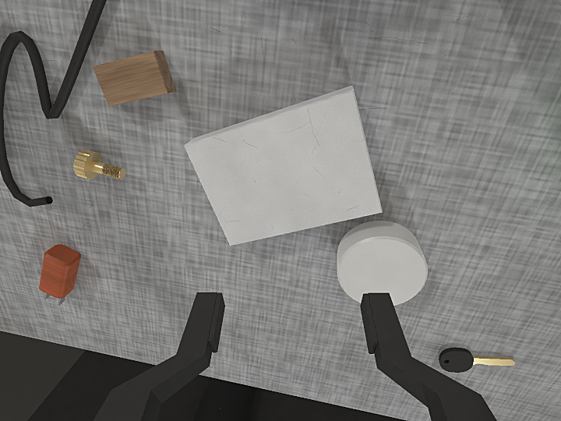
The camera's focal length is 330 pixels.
If I'm looking through this camera, how far away is the box located at column 288, row 169? Tell me briefly.
Around 19.0 cm.
Which one is deeper in the image, the block located at column 135, row 78 or the bolt located at column 93, row 166? Tell me briefly.
I'd go with the bolt.
From this vantage point, how far off is the key located at column 467, row 360? Tell me briefly.
Around 25.6 cm.
Which of these two is further from the camera: the spot at pixel column 206, row 5, the cylinder located at column 381, row 262? Tell me briefly.
Looks like the cylinder located at column 381, row 262.
I'm checking: the spot at pixel column 171, row 5 further than 30 cm from the camera? Answer yes or no.
no
distance from camera to the charger located at column 59, row 271? Tell me briefly.
About 26.0 cm from the camera.
Which is further off, the spot at pixel column 471, row 21 or the spot at pixel column 531, row 383? Tell me briefly.
It would be the spot at pixel column 531, row 383.
